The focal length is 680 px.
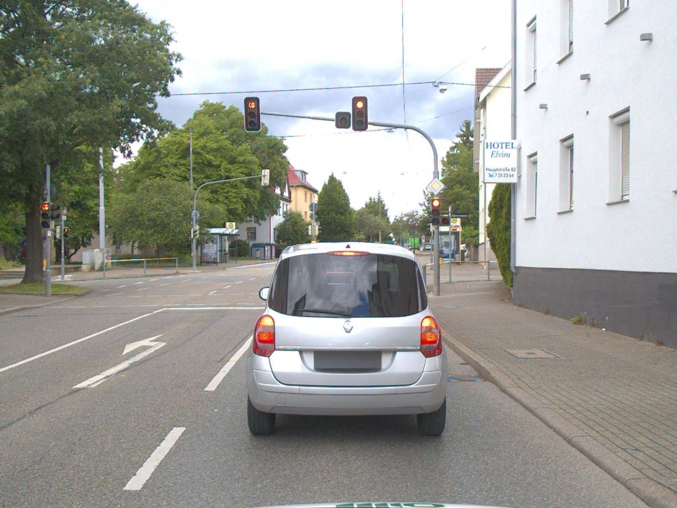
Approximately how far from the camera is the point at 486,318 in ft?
45.7

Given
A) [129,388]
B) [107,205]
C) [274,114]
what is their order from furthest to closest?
1. [107,205]
2. [274,114]
3. [129,388]

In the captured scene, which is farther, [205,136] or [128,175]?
[128,175]

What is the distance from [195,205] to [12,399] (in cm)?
4060

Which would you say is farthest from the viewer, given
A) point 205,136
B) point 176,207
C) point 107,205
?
point 205,136

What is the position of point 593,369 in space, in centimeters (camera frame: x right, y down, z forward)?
(306, 132, 815)

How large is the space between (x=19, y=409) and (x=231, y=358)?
3.38 meters

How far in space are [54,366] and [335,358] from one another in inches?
221

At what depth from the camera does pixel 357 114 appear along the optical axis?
71.6 feet

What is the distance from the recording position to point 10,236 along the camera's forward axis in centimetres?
5054

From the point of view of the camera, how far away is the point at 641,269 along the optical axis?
10.4 metres

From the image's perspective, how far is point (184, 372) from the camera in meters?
8.48

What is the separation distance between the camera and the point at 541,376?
782 cm

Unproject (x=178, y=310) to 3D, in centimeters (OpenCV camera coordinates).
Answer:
(-411, 137, 1765)

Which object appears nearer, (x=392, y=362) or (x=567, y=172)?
(x=392, y=362)

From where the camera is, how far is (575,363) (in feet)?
28.0

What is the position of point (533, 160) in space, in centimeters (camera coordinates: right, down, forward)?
(463, -212, 1611)

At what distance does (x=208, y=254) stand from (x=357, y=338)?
49.6 meters

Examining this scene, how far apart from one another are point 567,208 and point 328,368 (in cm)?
1003

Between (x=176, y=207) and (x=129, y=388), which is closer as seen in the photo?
(x=129, y=388)

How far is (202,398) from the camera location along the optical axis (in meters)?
7.10

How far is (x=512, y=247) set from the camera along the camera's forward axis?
17328 millimetres

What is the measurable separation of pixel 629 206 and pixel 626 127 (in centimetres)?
145
